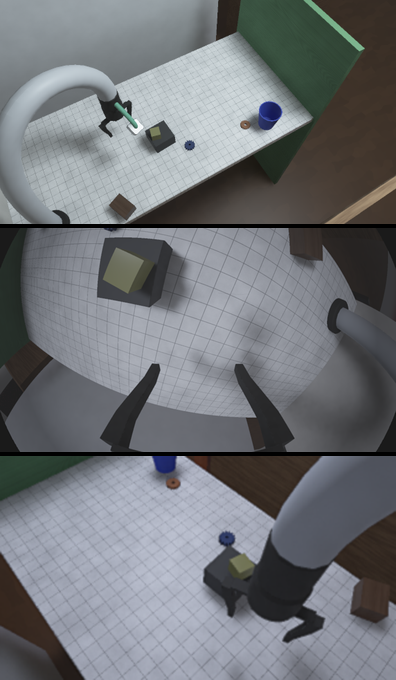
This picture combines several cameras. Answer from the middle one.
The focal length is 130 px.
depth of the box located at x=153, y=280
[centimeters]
12.0 centimeters
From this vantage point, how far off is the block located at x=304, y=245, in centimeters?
10.6 centimeters
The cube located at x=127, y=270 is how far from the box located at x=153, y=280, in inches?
1.4 inches
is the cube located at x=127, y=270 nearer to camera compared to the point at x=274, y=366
yes
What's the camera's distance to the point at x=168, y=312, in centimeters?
19.3 centimeters
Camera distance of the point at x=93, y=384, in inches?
17.2 inches
